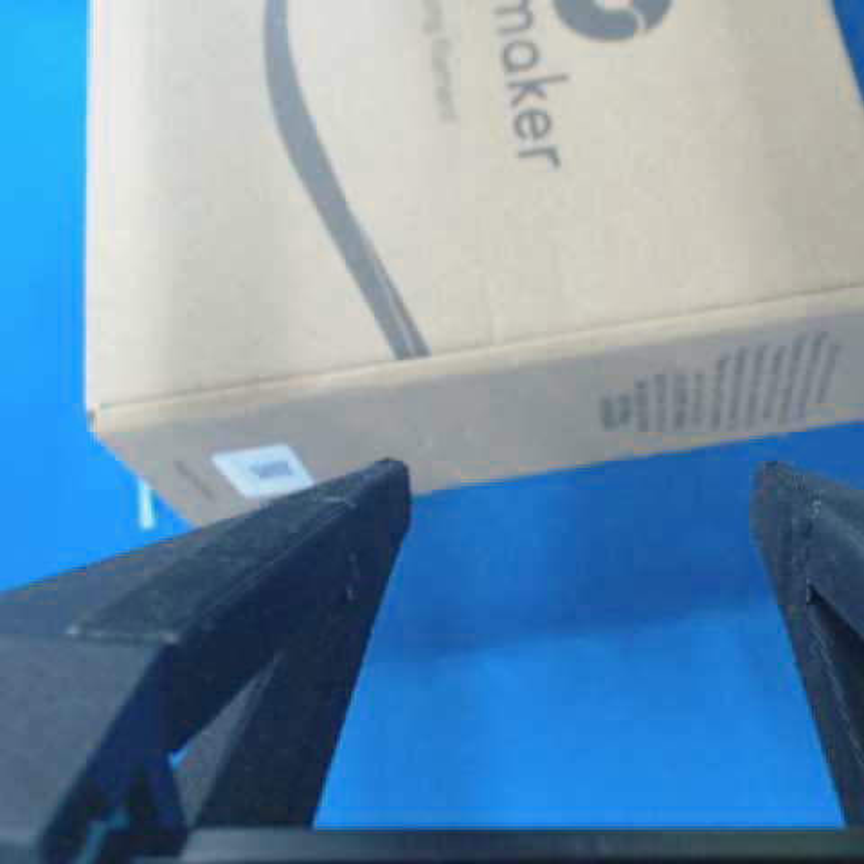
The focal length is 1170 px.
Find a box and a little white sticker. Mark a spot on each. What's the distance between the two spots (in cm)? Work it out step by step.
Box: pixel (470, 236), depth: about 29.6 cm
Little white sticker: pixel (267, 468), depth: about 31.6 cm
Offset across the image: about 8.2 cm
Depth offset = 31.6 - 29.6 = 2.0 cm
Total distance = sqrt(offset across the image^2 + depth offset^2) = sqrt(8.2^2 + 2.0^2) = 8.4 cm
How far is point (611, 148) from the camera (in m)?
0.304
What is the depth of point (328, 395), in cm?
28.5
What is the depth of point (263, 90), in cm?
31.6
